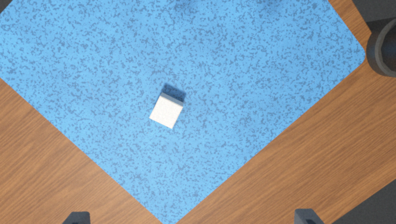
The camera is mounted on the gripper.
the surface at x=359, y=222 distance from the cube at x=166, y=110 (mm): 1387
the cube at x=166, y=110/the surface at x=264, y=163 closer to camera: cube at x=166, y=110
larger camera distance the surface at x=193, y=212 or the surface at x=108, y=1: surface at x=193, y=212
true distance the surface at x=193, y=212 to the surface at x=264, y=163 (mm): 146
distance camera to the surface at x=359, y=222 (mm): 1324
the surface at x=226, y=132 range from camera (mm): 423
